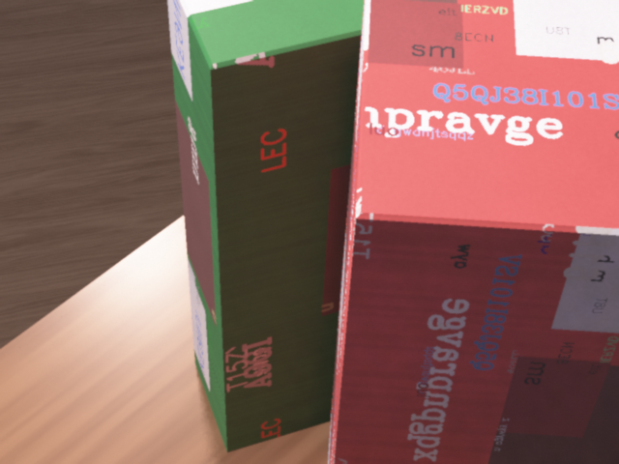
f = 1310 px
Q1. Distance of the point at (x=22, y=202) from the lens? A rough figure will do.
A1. Looking through the camera, the point at (x=22, y=202) is about 209 centimeters away.

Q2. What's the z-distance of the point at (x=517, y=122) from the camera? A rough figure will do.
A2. Looking through the camera, the point at (x=517, y=122) is about 24 centimeters away.

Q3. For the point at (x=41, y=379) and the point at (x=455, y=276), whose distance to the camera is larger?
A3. In this photo, of the point at (x=41, y=379) and the point at (x=455, y=276), the more distant one is the point at (x=41, y=379).

